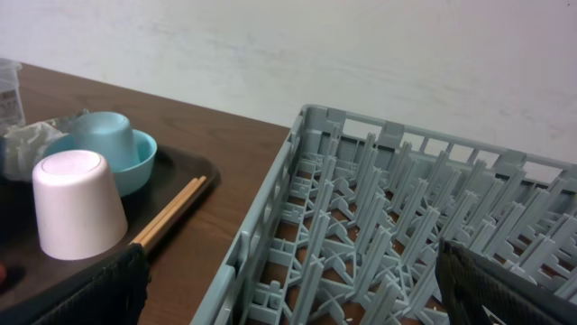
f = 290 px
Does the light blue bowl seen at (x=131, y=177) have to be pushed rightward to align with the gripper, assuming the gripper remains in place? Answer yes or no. Yes.
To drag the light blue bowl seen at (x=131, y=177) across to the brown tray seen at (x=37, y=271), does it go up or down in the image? down
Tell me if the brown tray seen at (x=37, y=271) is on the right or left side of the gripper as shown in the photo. left
